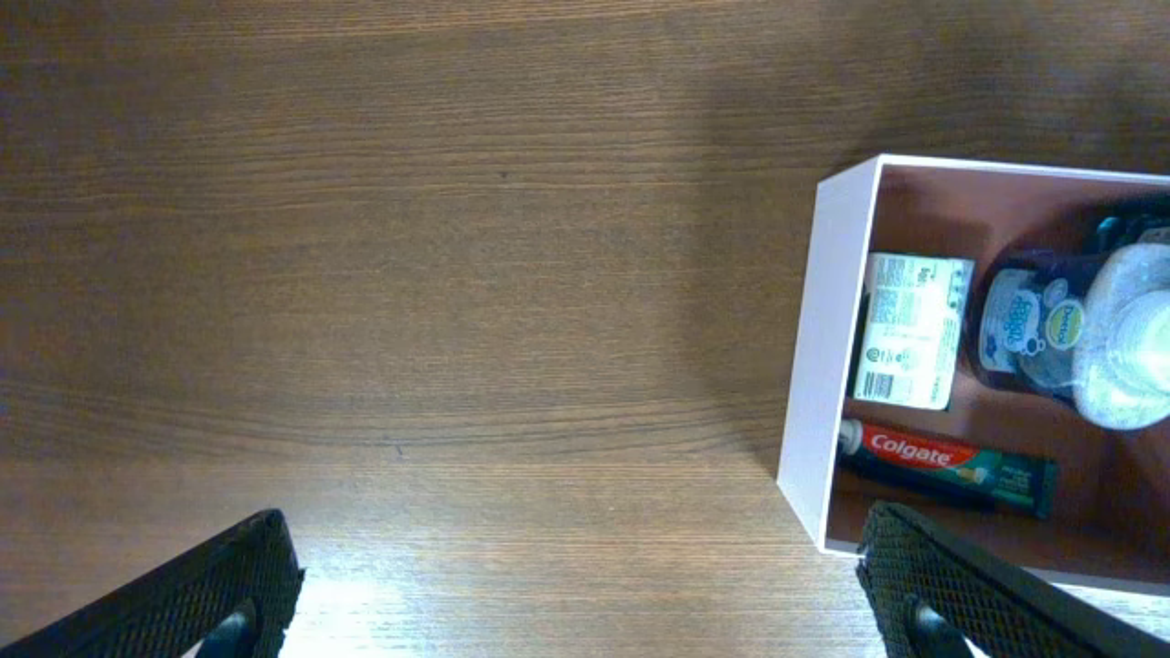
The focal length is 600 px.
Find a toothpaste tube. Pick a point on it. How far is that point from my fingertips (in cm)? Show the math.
Where the fingertips would meet: pixel (582, 540), depth ~ 9.5 cm
Toothpaste tube: pixel (977, 476), depth ~ 34.9 cm
Forward = object depth - fingertip depth = 34.9 - 9.5 = 25.4 cm
Right of the fingertips ~ 23.2 cm
Down from the fingertips ~ 5.3 cm
Straight-line distance = sqrt(forward**2 + right**2 + down**2) = sqrt(25.4**2 + 23.2**2 + 5.3**2) = 34.8 cm
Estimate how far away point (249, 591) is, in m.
0.082
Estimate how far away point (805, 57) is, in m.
0.353
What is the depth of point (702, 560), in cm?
38.8
